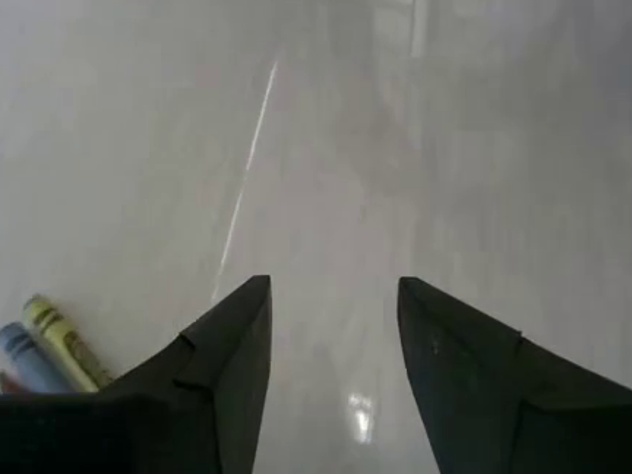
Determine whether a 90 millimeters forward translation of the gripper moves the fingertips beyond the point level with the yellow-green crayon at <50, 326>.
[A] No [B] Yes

B

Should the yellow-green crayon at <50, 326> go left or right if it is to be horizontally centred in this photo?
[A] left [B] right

B

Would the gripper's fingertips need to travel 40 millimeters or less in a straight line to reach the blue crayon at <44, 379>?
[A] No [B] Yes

A

